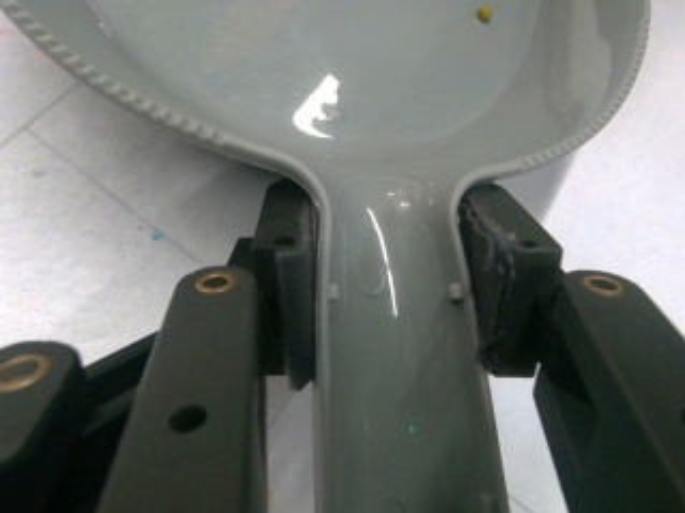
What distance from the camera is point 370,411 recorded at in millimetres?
83

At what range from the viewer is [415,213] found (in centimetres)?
9.7

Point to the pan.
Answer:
(359, 74)

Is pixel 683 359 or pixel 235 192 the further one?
pixel 235 192

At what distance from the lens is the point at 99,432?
63 mm

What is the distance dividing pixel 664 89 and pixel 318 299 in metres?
0.168

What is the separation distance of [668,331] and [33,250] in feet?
0.418

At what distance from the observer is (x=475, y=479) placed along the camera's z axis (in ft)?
0.253

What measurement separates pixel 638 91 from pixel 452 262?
13.2 centimetres

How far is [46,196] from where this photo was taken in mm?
113

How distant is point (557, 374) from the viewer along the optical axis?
0.076 m

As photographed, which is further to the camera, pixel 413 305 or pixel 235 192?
pixel 235 192

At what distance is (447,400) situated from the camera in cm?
8.3

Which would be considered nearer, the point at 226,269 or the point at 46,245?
the point at 226,269

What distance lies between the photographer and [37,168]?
0.377 ft

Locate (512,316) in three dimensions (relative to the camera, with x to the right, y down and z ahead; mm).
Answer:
(30, 11, 81)

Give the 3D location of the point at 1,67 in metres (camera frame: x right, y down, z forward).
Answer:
(-0.087, -0.048, 0.120)
